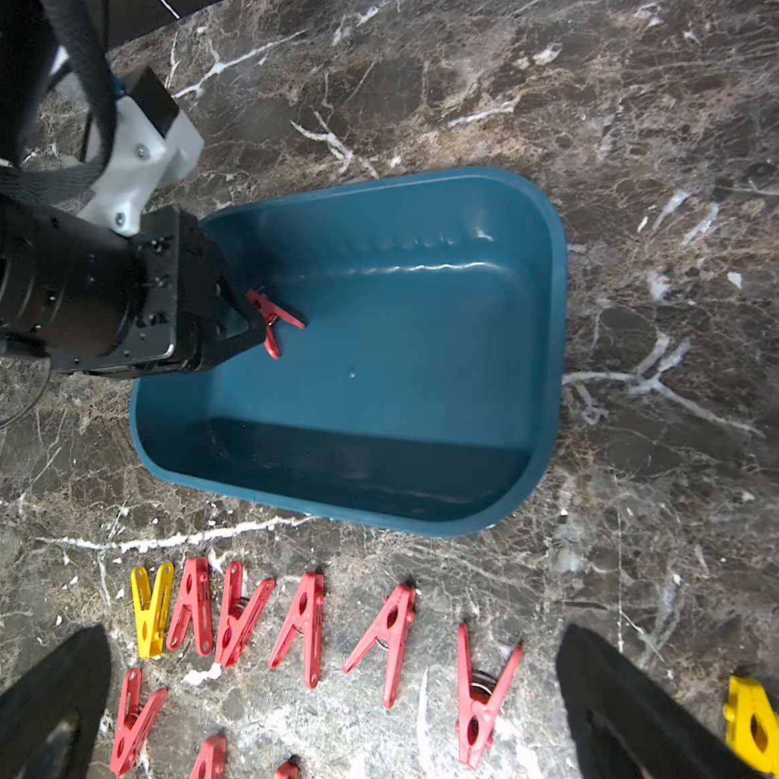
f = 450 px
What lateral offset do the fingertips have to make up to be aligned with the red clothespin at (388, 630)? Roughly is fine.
right: 3 cm
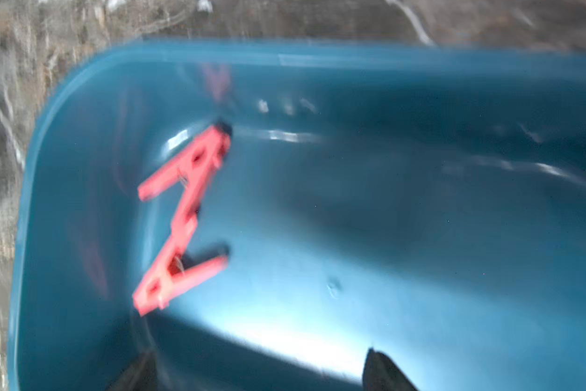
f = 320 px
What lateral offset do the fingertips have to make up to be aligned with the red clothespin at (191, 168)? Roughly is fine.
left: 3 cm
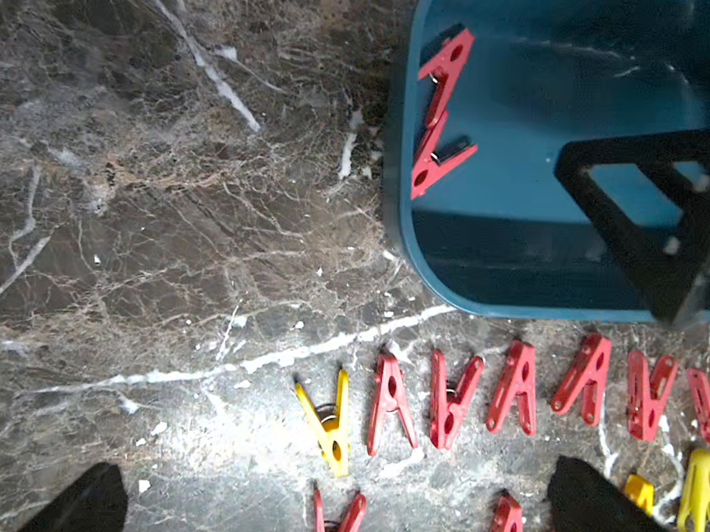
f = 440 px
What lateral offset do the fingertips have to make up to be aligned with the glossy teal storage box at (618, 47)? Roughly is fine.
right: 18 cm
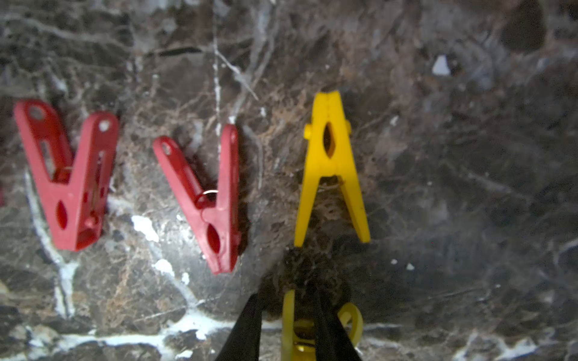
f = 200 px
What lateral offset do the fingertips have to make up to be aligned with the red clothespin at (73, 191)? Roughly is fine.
left: 8 cm
